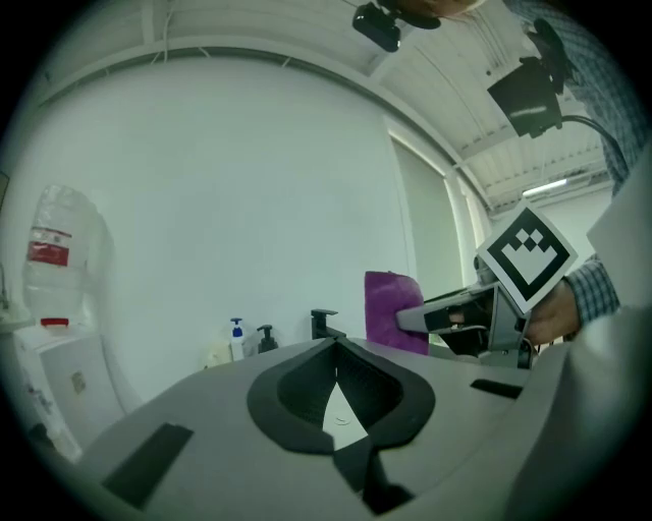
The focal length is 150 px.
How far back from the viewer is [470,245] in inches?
60.87

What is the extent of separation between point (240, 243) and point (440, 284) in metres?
1.510

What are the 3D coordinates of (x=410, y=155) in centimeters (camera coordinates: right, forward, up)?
(82.9, 126.8, 106.7)

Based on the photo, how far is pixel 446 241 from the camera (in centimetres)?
133.1

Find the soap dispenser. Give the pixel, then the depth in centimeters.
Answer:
[268,338], 46.5 centimeters

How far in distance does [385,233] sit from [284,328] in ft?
2.197

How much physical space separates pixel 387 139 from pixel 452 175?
1.333 meters

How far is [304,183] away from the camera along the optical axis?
0.625 m

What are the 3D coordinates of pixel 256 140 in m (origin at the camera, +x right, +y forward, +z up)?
(-0.323, 0.552, 0.539)

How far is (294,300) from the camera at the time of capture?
557 mm

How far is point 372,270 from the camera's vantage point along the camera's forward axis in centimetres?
72.8

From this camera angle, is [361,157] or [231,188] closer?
[231,188]

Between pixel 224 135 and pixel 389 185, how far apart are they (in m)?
0.927

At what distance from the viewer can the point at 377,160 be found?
2.809 ft

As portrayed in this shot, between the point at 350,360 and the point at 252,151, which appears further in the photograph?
the point at 252,151

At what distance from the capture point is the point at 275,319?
0.519 meters

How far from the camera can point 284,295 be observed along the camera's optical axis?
54.4cm

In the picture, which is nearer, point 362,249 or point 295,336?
point 295,336
